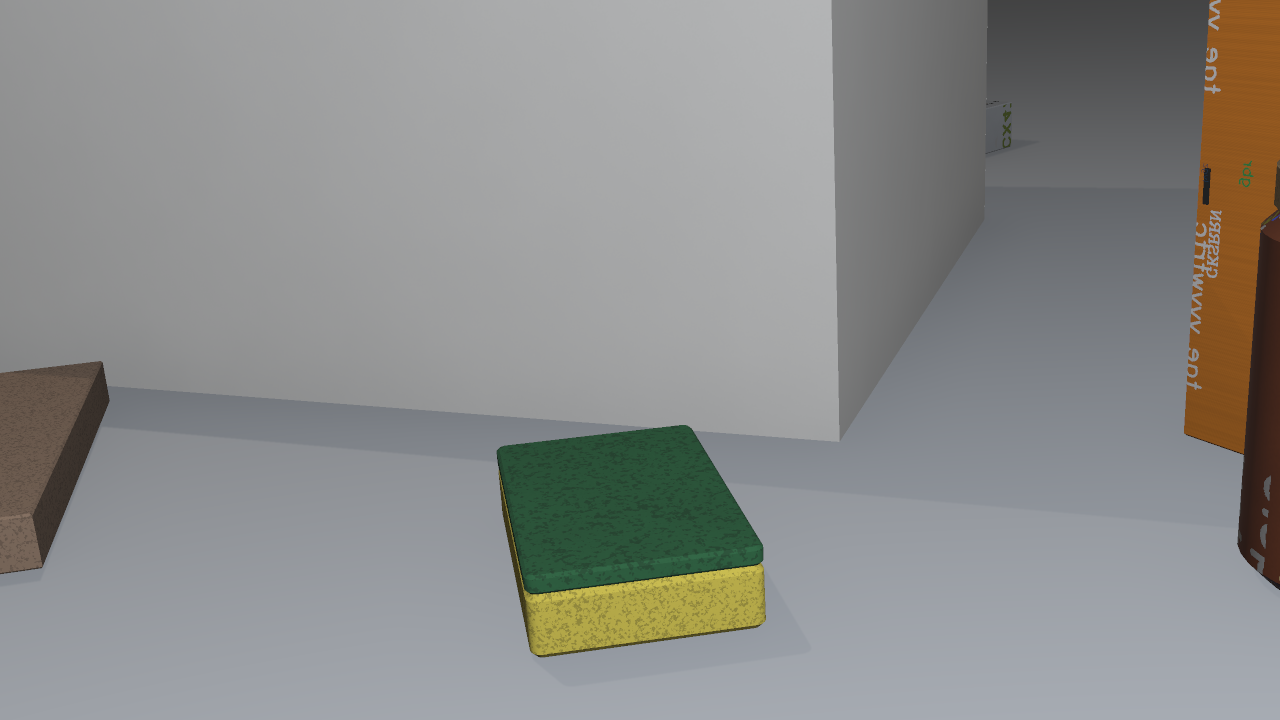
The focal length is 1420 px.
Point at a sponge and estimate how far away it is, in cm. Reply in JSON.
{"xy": [626, 541], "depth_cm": 41.0}
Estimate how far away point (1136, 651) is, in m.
0.386
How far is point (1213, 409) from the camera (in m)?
0.518
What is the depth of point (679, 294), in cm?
55.3
